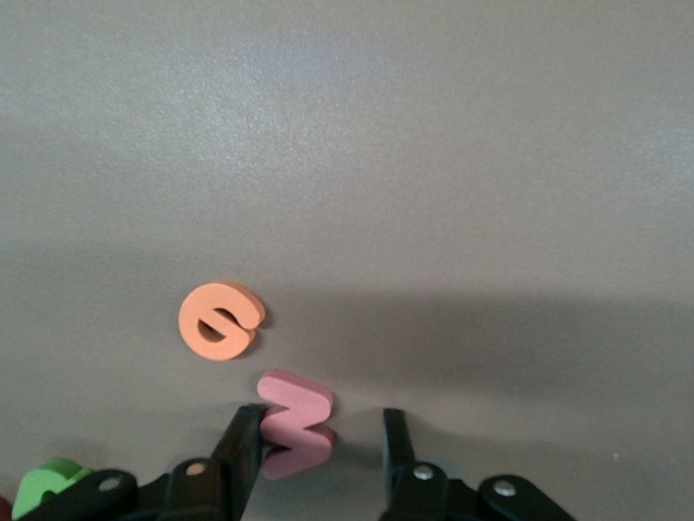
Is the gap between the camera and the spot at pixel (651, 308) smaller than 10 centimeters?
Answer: No.
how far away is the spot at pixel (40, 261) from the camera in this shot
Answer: 15.9 centimeters.
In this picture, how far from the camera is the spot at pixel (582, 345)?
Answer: 14.7 centimeters.
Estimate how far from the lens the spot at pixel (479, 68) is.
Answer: 14.3 centimeters.
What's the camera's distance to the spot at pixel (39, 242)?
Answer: 15.9 centimeters.
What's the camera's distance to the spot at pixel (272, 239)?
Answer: 15.2 centimeters.
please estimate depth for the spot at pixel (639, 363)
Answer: 14.6 centimeters.
